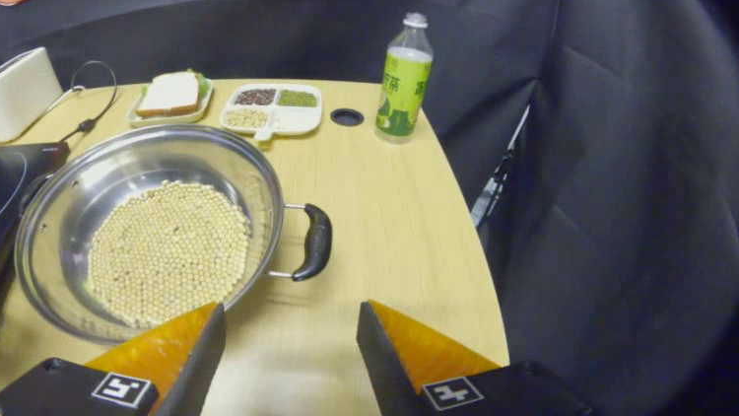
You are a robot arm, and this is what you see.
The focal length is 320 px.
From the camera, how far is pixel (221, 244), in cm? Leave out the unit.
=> 30
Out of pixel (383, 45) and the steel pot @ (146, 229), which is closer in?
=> steel pot @ (146, 229)
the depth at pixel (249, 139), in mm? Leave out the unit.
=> 434
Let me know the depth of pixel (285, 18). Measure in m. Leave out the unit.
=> 0.58
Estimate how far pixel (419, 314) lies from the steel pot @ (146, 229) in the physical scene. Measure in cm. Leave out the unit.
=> 31
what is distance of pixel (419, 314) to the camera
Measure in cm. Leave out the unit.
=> 29
